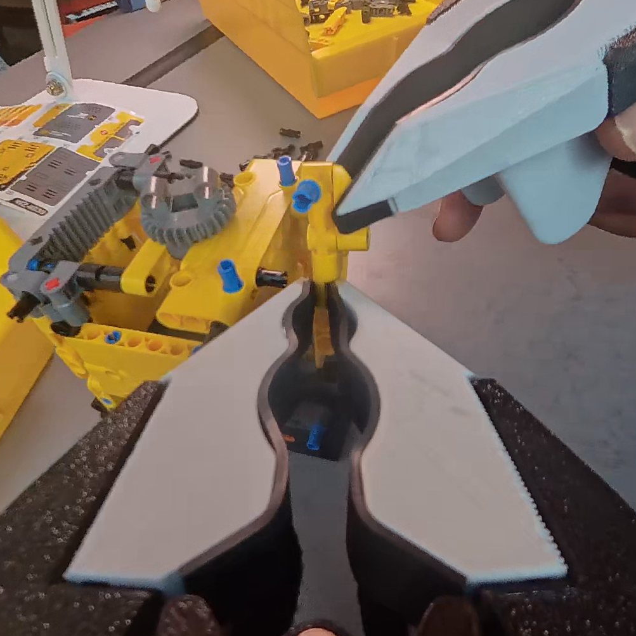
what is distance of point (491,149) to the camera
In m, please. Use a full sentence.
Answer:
From where the picture was taken, point (491,149) is about 0.116m away.
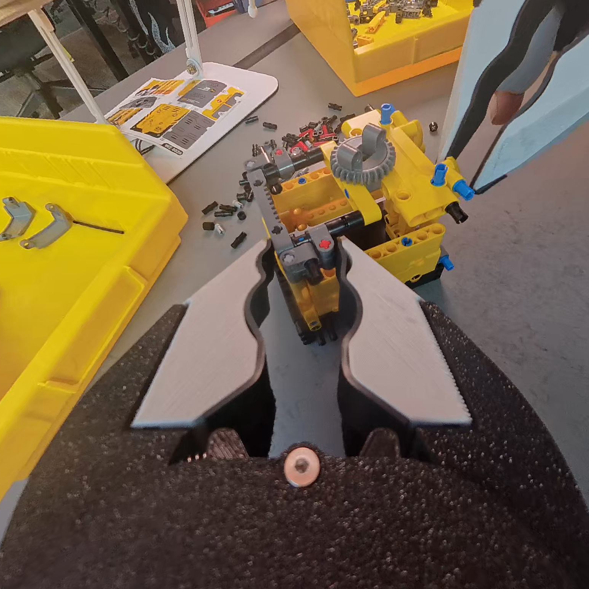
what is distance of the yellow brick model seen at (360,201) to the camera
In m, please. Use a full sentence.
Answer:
From where the picture was taken, the yellow brick model seen at (360,201) is about 0.129m away.
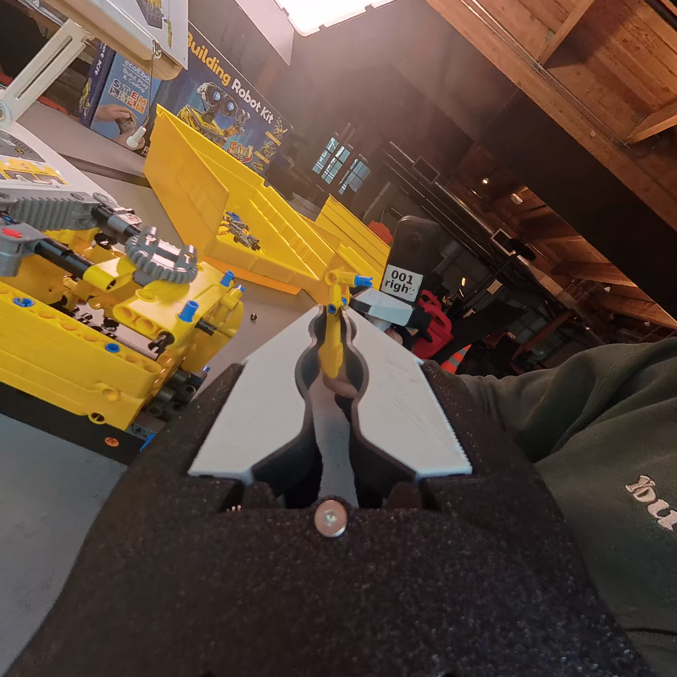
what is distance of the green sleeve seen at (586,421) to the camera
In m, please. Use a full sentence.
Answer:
From where the picture was taken, the green sleeve seen at (586,421) is about 0.296m away.
